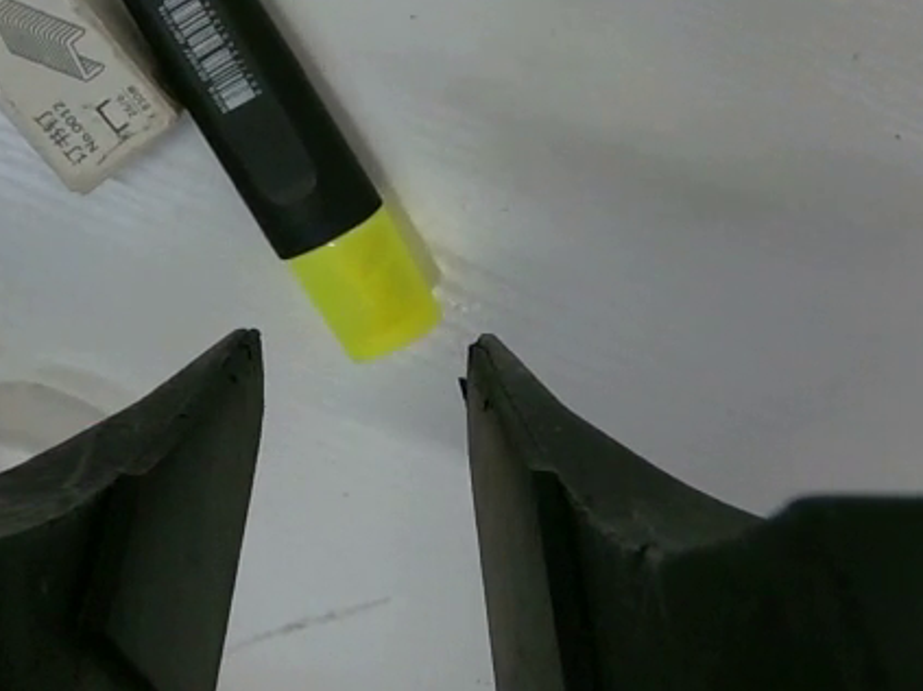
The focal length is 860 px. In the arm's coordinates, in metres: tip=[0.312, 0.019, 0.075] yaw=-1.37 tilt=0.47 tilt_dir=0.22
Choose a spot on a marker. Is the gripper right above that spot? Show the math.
Marker: pixel (228, 62)
Where the gripper would land: (371, 244)
Offset right in the image ≈ -0.029 m
Offset up in the image ≈ 0.041 m
Image right, in the arm's axes = (cos(yaw), sin(yaw)) = (cos(-1.37), sin(-1.37)) = (0.199, -0.980)
Image up, in the arm's axes = (-sin(yaw), cos(yaw)) = (0.980, 0.199)
Move = offset right × image right + offset up × image up = -0.029 × (0.199, -0.980) + 0.041 × (0.980, 0.199) = (0.034, 0.037) m
Goal = tip + move = (0.312, 0.019) + (0.034, 0.037) = (0.346, 0.056) m
Distance to move = √(0.034² + 0.037²) = 0.050 m
Lined up (within 0.02 m)? 0.050 ≥ 0.02, so no
